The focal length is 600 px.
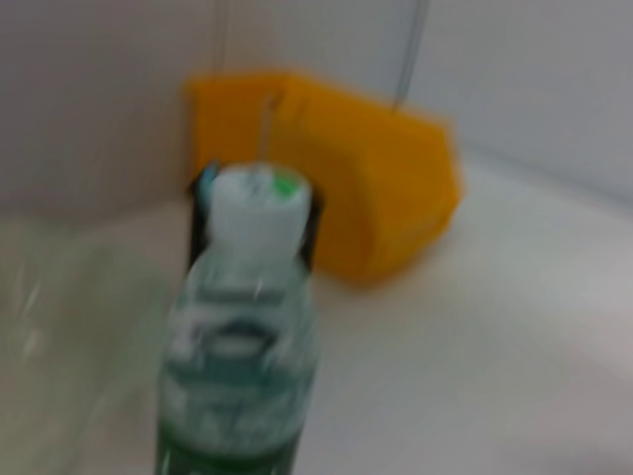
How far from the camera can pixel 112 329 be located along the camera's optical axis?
373 millimetres

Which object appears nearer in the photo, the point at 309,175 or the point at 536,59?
the point at 309,175

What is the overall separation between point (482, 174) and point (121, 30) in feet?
1.674

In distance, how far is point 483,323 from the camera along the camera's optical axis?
46.8 cm

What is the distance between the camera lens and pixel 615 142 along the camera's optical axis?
2.448 feet

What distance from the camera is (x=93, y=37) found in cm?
43.0

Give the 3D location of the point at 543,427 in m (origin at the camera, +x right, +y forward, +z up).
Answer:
(0.143, 0.372, -0.115)

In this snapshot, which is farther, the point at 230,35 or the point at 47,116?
the point at 230,35

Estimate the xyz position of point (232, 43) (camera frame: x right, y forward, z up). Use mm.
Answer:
(-70, 553, 180)

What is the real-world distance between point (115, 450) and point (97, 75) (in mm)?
272

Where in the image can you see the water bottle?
(238, 346)

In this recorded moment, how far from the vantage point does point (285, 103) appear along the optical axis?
0.608 meters

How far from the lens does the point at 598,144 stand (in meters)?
0.757

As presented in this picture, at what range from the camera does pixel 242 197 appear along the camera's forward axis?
0.188 metres

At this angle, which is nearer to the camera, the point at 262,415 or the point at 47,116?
the point at 262,415

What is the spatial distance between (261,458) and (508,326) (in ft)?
0.976

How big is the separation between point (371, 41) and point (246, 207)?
2.078 feet

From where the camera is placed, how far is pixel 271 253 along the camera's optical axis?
0.199 m
